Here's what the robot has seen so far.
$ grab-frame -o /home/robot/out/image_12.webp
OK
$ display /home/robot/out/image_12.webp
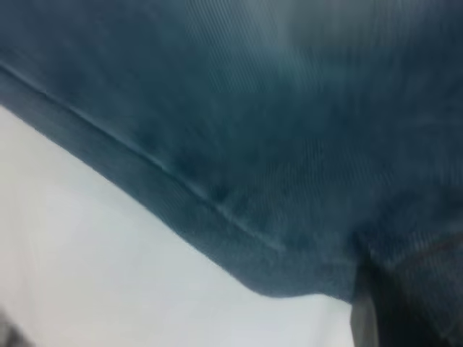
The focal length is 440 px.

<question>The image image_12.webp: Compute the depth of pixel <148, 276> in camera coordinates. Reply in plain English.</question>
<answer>Approximately 197 millimetres.</answer>
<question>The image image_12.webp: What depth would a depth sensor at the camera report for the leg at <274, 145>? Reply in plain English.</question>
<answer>Looks like 164 millimetres.</answer>
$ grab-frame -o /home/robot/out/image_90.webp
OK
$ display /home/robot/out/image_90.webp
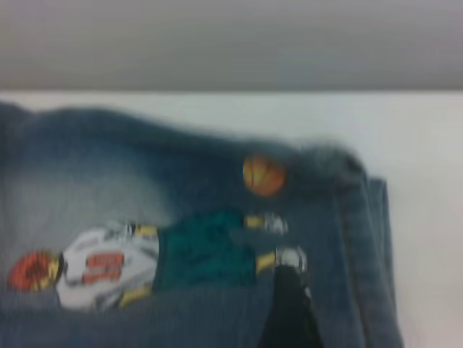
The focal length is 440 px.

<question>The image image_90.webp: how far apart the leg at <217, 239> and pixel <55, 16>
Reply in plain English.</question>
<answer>Around 234 millimetres.</answer>
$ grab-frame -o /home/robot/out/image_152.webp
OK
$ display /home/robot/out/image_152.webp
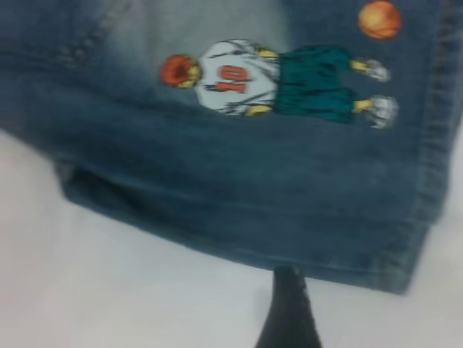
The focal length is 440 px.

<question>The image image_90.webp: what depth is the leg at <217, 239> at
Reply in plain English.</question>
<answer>The leg at <217, 239> sits about 267 millimetres away.</answer>
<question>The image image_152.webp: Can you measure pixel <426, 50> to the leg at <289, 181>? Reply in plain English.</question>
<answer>It's about 138 millimetres.</answer>
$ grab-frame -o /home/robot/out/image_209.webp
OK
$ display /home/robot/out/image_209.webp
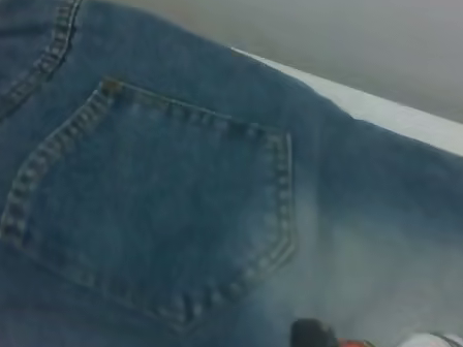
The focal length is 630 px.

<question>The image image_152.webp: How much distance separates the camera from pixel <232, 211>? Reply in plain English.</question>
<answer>Its depth is about 322 millimetres.</answer>
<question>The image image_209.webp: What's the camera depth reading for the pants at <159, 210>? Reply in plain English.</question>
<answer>Looks like 319 millimetres.</answer>
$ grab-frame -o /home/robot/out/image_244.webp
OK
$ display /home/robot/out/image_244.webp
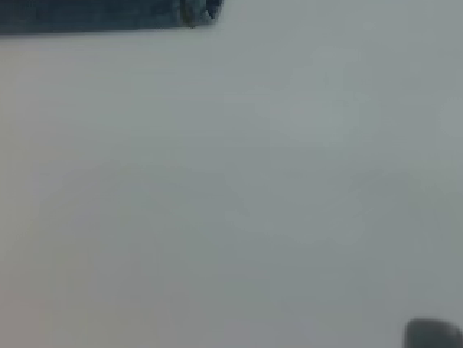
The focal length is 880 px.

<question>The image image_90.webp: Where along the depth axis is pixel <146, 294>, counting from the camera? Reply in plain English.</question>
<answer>Roughly 245 millimetres from the viewpoint.</answer>
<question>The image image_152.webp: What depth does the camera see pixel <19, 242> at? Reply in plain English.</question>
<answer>Maybe 336 millimetres.</answer>
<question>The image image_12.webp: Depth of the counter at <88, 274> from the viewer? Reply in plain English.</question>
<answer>The counter at <88, 274> sits about 201 millimetres away.</answer>
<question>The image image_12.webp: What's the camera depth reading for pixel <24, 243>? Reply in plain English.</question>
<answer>I'd estimate 201 millimetres.</answer>
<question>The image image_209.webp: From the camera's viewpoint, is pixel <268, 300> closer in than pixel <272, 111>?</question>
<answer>yep</answer>
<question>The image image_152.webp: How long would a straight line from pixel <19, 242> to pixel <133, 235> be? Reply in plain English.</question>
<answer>The distance is about 87 millimetres.</answer>
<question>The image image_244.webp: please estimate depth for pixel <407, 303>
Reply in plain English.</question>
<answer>430 millimetres, roughly.</answer>
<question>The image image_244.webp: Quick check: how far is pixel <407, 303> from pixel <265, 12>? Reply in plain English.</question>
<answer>Best guess: 205 millimetres.</answer>
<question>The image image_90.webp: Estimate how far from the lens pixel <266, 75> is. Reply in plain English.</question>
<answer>It's 395 millimetres away.</answer>
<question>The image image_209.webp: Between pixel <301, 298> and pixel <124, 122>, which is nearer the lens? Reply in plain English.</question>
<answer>The nearer one is pixel <301, 298>.</answer>
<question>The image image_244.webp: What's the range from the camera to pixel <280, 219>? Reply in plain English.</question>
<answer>Pixel <280, 219> sits about 459 millimetres away.</answer>
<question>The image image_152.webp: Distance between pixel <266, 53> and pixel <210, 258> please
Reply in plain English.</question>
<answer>approx 157 millimetres</answer>
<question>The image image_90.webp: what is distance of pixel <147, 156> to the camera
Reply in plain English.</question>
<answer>About 307 millimetres from the camera.</answer>
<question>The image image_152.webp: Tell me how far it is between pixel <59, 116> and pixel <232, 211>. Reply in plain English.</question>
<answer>My estimate is 142 millimetres.</answer>
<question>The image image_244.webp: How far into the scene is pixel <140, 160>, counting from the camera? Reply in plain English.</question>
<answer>That's 483 millimetres.</answer>
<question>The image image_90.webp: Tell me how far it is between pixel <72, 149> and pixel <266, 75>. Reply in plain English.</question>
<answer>About 182 millimetres apart.</answer>
